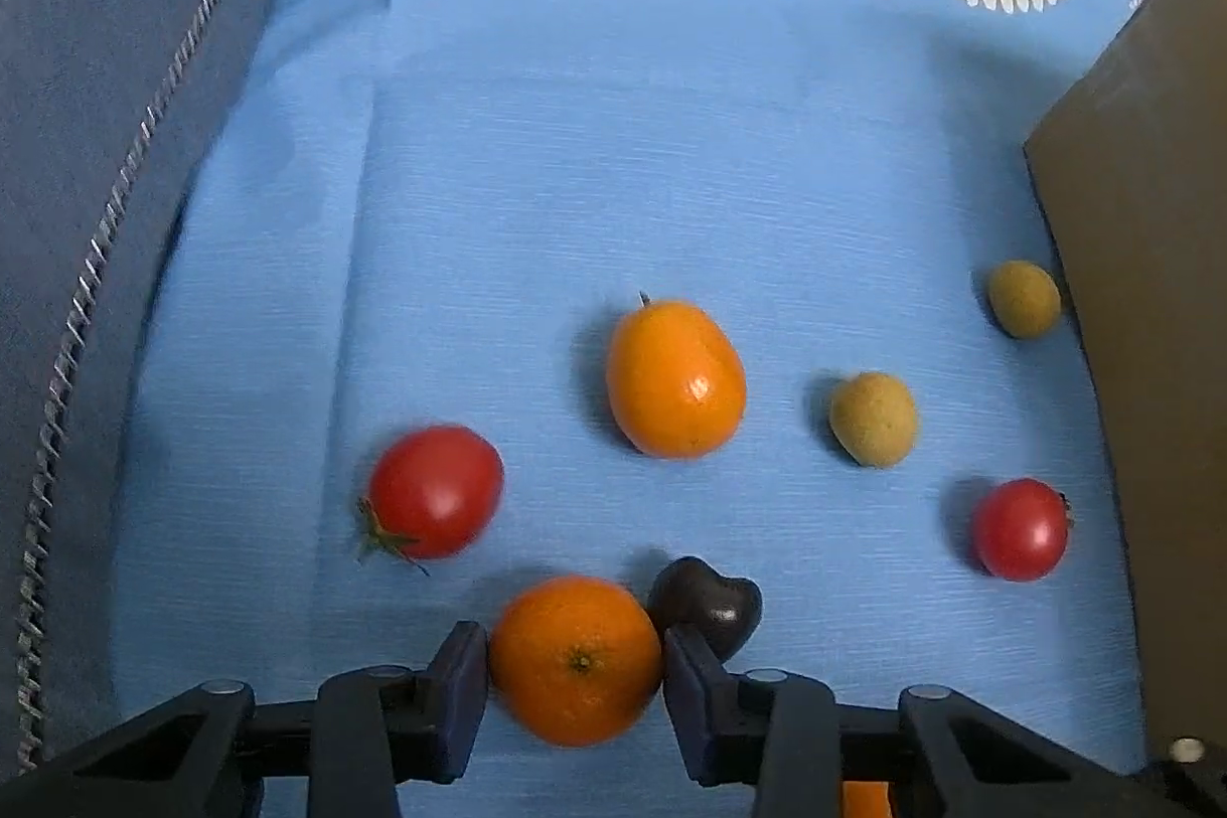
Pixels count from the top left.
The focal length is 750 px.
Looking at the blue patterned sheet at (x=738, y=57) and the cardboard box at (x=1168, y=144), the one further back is the blue patterned sheet.
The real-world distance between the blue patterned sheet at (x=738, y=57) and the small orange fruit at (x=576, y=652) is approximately 9.2 inches.
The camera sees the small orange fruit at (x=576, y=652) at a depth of 5.7 inches.
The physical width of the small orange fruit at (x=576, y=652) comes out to 1.4 inches.
